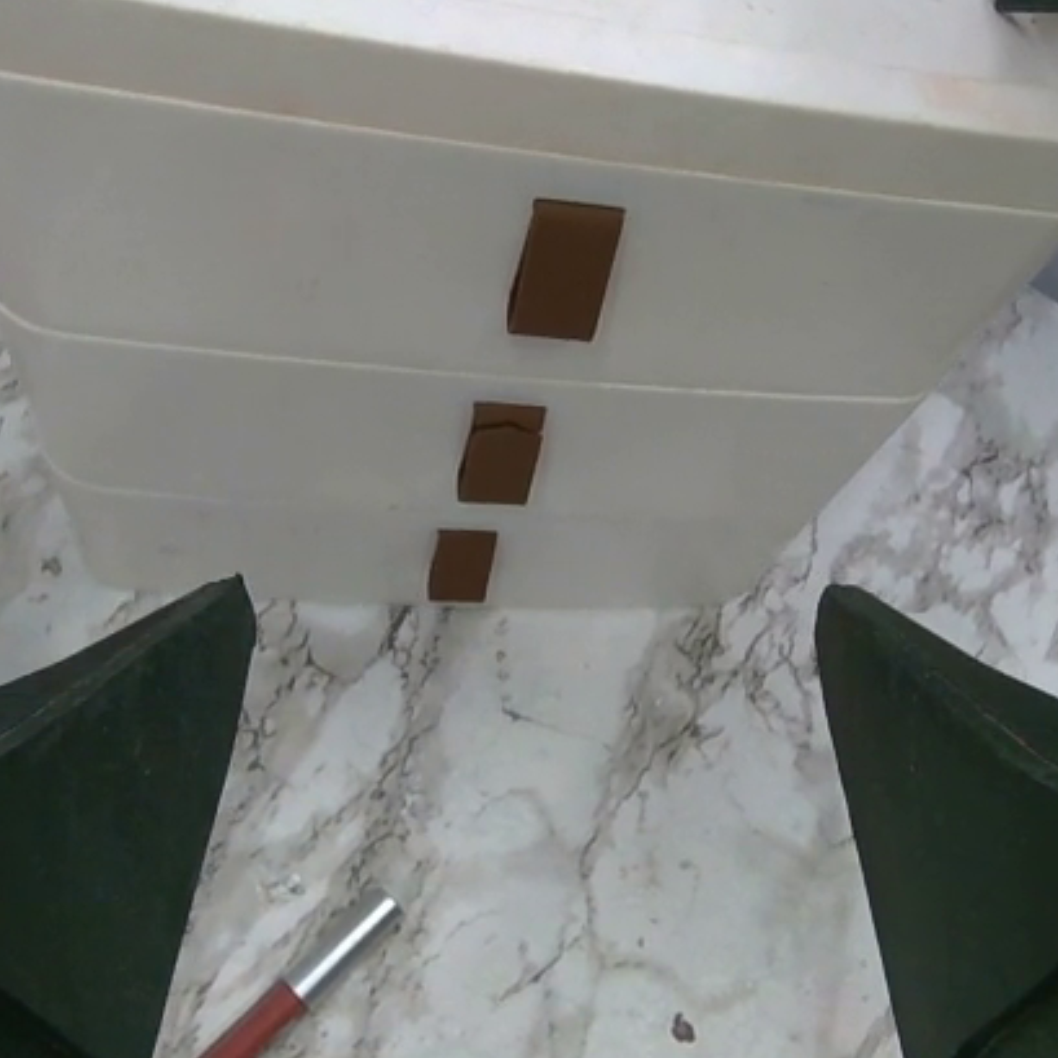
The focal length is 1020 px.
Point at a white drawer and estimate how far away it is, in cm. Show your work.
Pixel: (306, 435)
Endpoints: (31, 398), (844, 481)
Apparent size = sqrt((844 - 31)**2 + (481 - 398)**2) = 817 px
Physical size ~ 24.8 cm
Distance from the camera = focal length * physical size / apparent size = 1020 * 24.8 / 817 = 31.0 cm
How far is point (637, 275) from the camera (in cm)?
24.4
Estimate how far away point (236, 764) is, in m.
0.350
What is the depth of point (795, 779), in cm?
39.8
